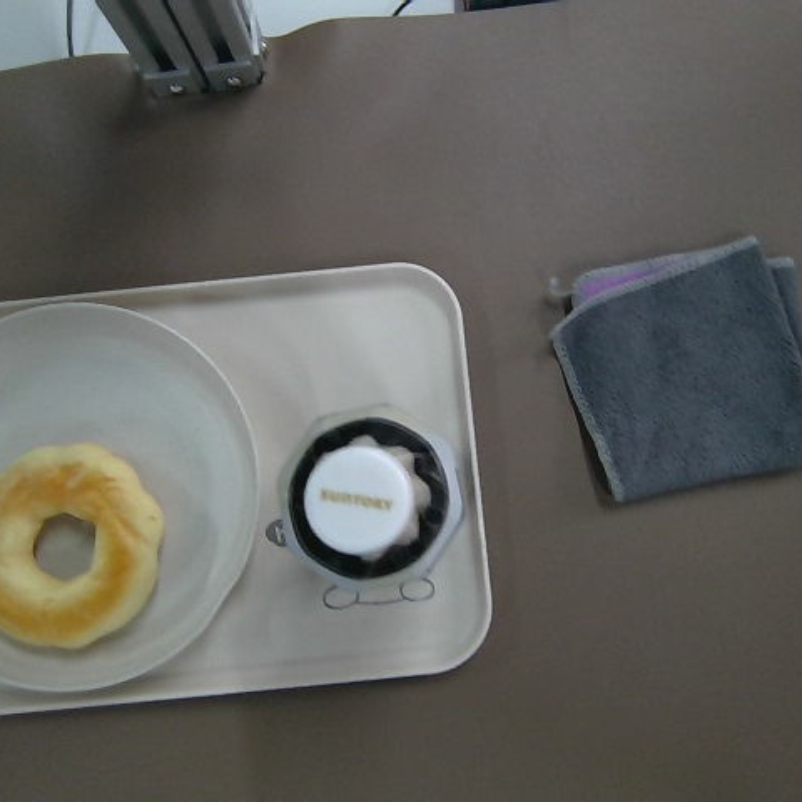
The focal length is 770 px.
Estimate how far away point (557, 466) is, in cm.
42.5
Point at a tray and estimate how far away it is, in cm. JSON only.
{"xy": [314, 343], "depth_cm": 43.3}
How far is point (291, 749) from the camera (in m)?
0.412
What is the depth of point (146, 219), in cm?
44.4
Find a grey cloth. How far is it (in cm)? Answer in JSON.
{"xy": [682, 346], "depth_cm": 42.2}
